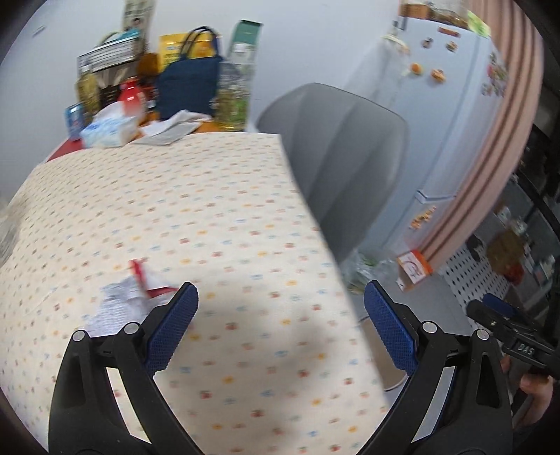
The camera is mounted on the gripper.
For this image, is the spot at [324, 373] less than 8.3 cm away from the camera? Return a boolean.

false

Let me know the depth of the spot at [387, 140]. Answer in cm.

I'd say 46.4 cm.

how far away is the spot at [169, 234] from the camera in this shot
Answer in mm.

It's roughly 245 mm from the lens.

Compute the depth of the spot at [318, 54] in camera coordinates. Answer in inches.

That's 29.5 in.

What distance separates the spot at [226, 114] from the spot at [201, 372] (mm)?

532 mm

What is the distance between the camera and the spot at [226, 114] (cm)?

48.3 cm, roughly.

